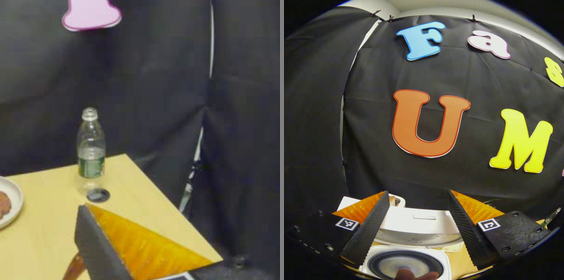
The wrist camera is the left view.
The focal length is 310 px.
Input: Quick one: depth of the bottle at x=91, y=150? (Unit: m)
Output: About 0.621 metres.
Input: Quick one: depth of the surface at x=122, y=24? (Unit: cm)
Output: About 83.3 centimetres.
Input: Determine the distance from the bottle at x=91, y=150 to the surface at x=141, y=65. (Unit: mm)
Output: About 423 millimetres.
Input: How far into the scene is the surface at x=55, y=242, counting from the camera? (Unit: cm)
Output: About 53.8 centimetres.
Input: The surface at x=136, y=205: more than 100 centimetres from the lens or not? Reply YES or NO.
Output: NO.
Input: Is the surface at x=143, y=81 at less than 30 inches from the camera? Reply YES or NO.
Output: NO.
